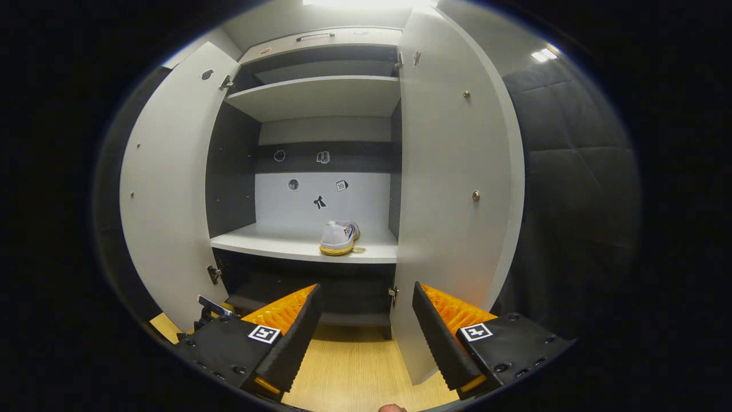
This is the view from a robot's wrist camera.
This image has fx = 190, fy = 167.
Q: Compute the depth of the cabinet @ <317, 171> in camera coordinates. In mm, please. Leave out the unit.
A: 590
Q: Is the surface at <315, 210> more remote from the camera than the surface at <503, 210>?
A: yes
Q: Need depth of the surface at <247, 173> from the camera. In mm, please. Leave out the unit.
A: 517
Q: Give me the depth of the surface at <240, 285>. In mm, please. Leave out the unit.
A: 425
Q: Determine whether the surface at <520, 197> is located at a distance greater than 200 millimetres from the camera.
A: no
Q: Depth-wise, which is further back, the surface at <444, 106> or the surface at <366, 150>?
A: surface at <366, 150>
